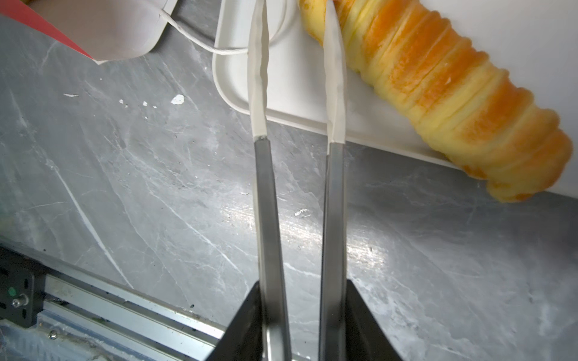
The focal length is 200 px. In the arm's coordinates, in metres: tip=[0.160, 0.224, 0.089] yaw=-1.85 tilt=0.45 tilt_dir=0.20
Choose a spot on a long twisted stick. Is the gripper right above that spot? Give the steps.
Long twisted stick: at (438, 94)
Where the gripper would land: (300, 290)
Offset right in the picture ≈ 0.076 m
Offset up in the picture ≈ 0.095 m
Picture right, in the arm's axes = (cos(yaw), sin(yaw)) = (cos(-1.85), sin(-1.85)) = (-0.276, -0.961)
Picture up, in the arm's axes = (-sin(yaw), cos(yaw)) = (0.961, -0.276)
Move = offset right × picture right + offset up × picture up = 0.076 × (-0.276, -0.961) + 0.095 × (0.961, -0.276) = (0.070, -0.099) m
Target = tip + move = (0.160, 0.224) + (0.070, -0.099) = (0.230, 0.125) m
Length of the move = √(0.070² + (-0.099)²) = 0.121 m
Lined up (within 0.02 m)? 0.121 ≥ 0.02, so no
